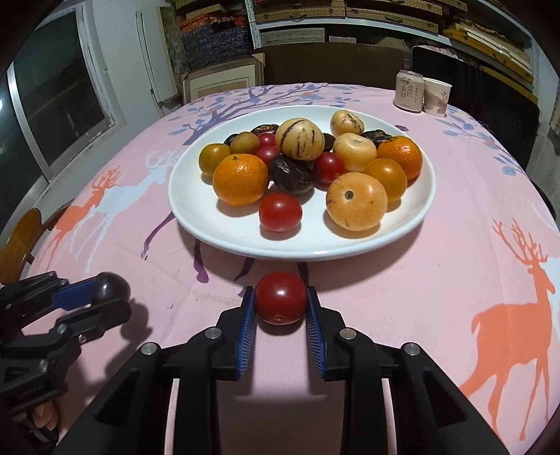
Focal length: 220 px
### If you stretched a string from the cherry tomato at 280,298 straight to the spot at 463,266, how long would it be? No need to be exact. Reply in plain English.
My estimate is 15 cm.

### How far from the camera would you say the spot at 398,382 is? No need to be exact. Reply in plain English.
About 6 cm from the camera.

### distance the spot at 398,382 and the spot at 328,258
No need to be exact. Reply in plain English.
It comes to 7 cm.

